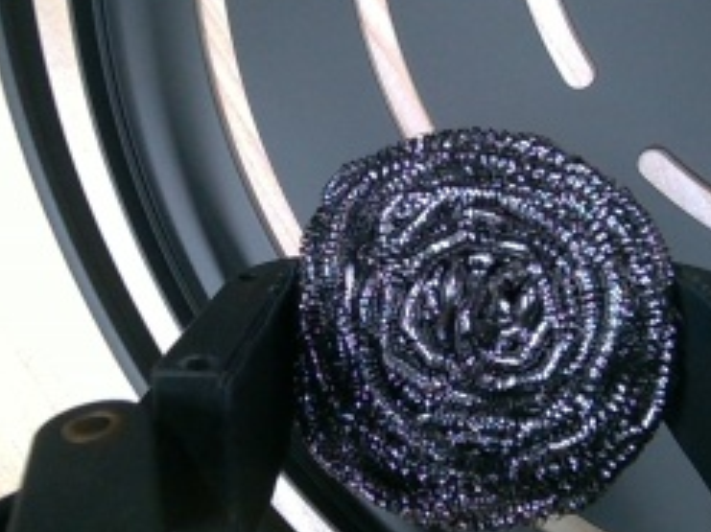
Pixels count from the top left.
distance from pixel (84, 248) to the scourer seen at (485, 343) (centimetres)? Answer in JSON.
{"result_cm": 7.4}
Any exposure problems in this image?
Left edge is overexposed
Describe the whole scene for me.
Black gripper fingers hold a round, shiny coiled-metal scourer. Behind it is a dark grey, round-edged object with curved slots, and pale wood grain shows through the slots. The area along the left edge is very bright.
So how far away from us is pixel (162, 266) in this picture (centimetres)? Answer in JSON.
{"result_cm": 16.2}
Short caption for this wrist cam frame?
Metal scourer held in gripper
